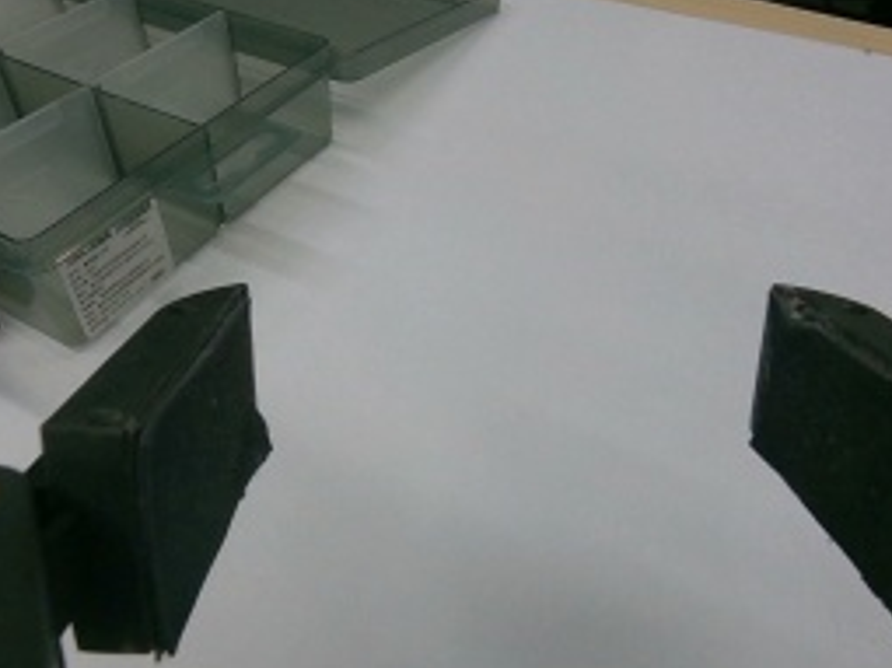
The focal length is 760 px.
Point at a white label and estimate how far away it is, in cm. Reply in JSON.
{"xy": [113, 267], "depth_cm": 21.1}
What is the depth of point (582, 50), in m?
0.35
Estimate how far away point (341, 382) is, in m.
0.21
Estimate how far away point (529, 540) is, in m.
0.18
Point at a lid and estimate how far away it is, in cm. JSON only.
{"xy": [383, 5], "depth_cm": 37.5}
